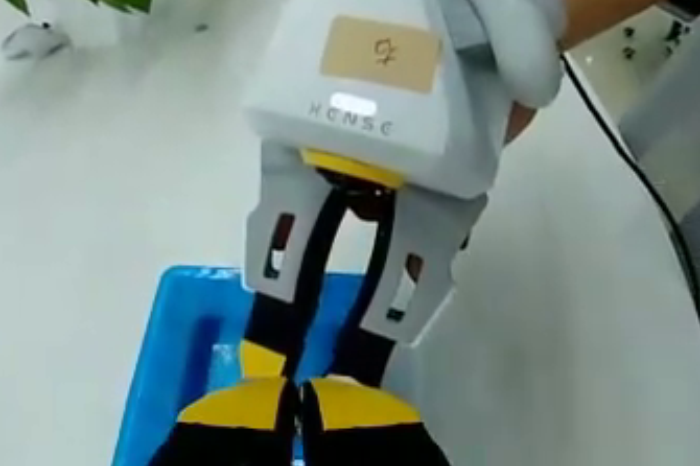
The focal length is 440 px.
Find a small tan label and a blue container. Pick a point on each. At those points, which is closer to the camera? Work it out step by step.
Small tan label: at (366, 51), depth ≈ 9.6 cm
Blue container: at (199, 312), depth ≈ 26.2 cm
Depths: 9.6 < 26.2
Closer: small tan label
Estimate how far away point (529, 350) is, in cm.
23.5
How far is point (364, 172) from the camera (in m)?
0.103
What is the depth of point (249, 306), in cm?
25.5
